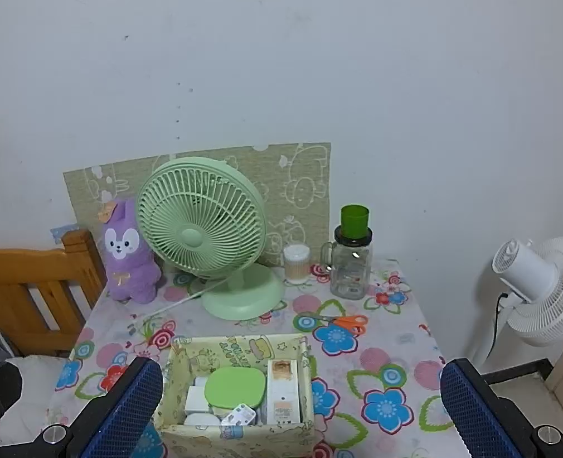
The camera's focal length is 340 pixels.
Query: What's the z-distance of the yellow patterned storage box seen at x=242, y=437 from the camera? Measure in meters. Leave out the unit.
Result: 0.344
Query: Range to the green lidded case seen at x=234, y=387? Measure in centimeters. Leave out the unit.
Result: 45.4
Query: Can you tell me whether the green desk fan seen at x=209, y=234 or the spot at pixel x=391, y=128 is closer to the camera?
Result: green desk fan seen at x=209, y=234
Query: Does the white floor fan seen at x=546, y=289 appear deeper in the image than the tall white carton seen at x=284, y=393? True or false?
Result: true
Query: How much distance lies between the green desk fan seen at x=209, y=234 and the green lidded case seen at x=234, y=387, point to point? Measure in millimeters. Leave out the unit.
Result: 227
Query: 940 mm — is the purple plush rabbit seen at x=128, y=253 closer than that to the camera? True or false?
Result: true
